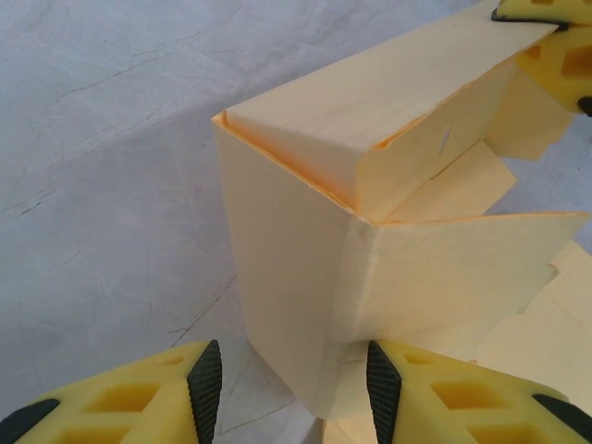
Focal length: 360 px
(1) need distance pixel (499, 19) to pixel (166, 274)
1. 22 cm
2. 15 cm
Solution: 2
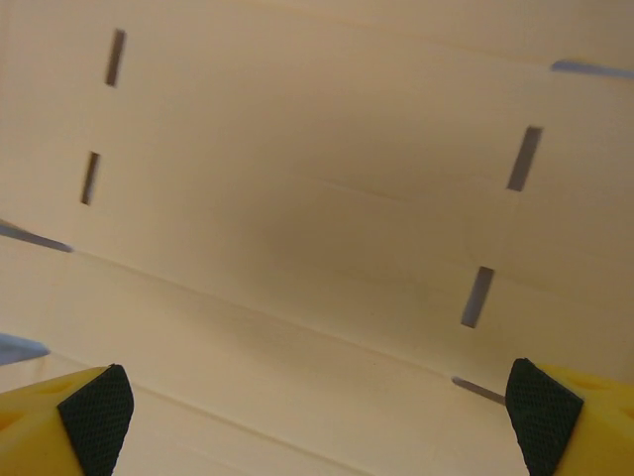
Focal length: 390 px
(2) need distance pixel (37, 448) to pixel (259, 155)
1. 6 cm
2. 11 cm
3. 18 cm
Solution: 2
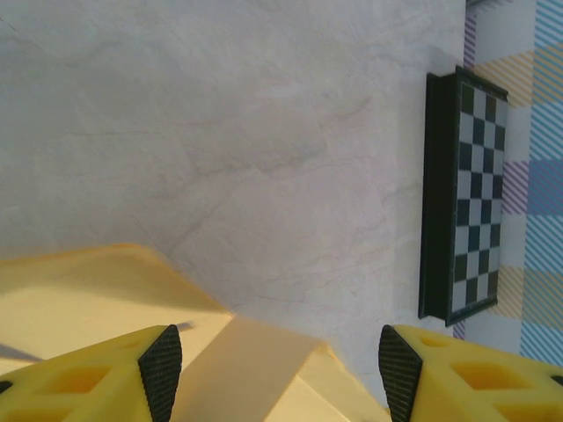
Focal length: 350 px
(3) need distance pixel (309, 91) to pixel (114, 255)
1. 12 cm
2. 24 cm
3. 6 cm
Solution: 2
